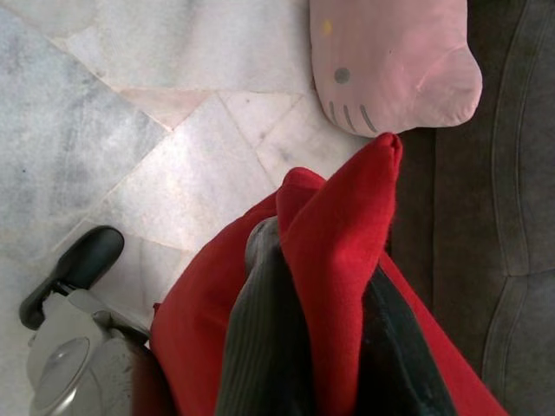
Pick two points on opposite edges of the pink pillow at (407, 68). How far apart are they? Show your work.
Real size: about 30.9 cm
Opposite edges: (313, 68), (478, 68)
Size in pixels = 478 - 313 = 165 px
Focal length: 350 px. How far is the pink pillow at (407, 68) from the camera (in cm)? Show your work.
Depth = focal length * real size / size in pixels = 350 * 30.9 / 165 = 65.5 cm
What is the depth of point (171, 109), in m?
0.630
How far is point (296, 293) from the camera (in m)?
0.061
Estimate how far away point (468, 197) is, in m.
0.668
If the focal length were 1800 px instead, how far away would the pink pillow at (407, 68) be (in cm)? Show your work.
Depth = focal length * real size / size in pixels = 1800 * 30.9 / 165 = 337.1 cm
